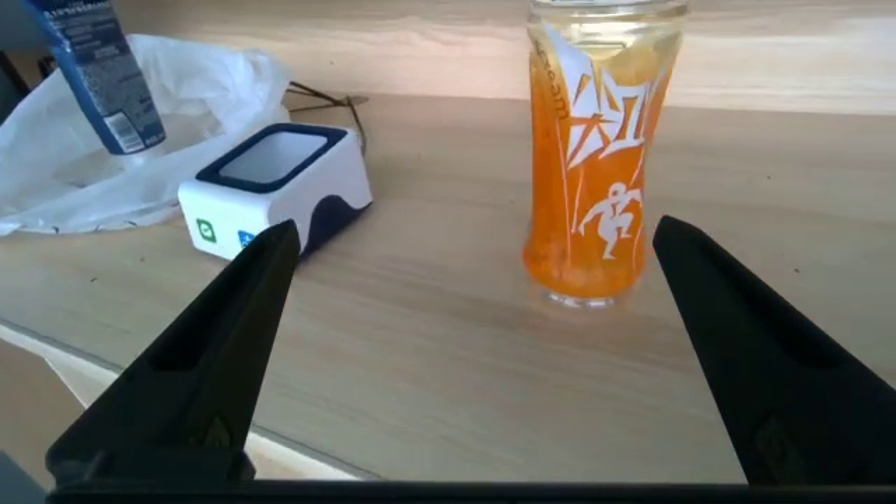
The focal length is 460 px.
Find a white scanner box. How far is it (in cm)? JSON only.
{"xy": [275, 191], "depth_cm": 30.0}
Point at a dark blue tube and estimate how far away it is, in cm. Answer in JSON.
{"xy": [101, 70], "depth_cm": 45.2}
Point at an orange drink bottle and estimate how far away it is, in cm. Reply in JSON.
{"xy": [604, 153], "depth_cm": 20.3}
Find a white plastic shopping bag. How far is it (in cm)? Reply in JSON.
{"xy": [86, 153], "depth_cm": 53.0}
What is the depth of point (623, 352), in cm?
24.2
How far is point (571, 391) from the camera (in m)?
0.226
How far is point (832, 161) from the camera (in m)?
0.378
